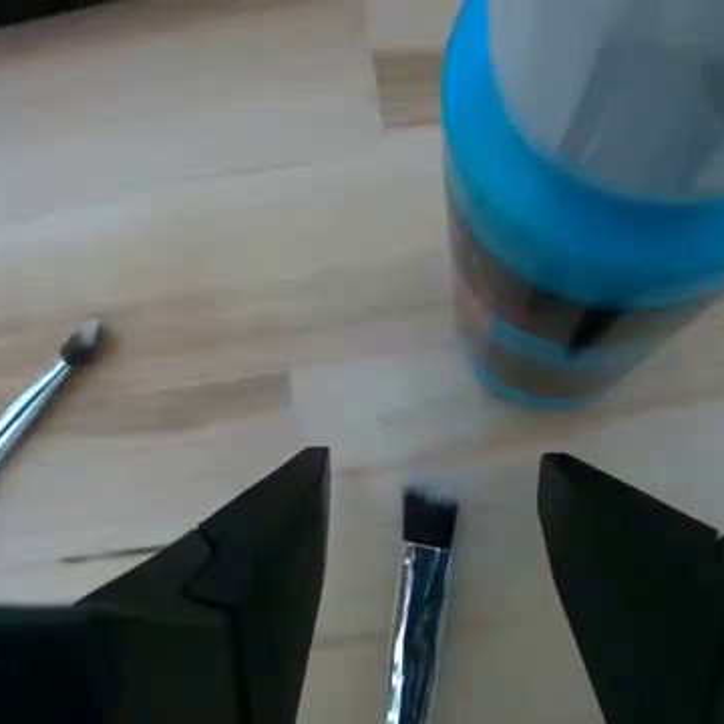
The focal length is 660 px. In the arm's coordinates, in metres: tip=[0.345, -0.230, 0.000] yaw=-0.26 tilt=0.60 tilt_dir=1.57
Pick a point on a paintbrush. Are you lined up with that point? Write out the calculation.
Paintbrush: at (423, 584)
Going straight down, the gripper lands at: (446, 481)
Offset right in the image ~ -0.005 m
Offset up in the image ~ -0.018 m
Image right, in the arm's axes = (cos(yaw), sin(yaw)) = (cos(-0.26), sin(-0.26)) = (0.966, -0.257)
Image up, in the arm's axes = (-sin(yaw), cos(yaw)) = (0.257, 0.966)
Move = offset right * image right + offset up * image up = -0.005 * (0.966, -0.257) + (-0.018) * (0.257, 0.966) = (-0.009, -0.016) m
New position = tip + move = (0.345, -0.230) + (-0.009, -0.016) = (0.336, -0.246) m
Length of the move = sqrt((-0.009)**2 + (-0.016)**2) = 0.018 m
Lined up (within 0.02 m)? 0.018 < 0.02, so yes
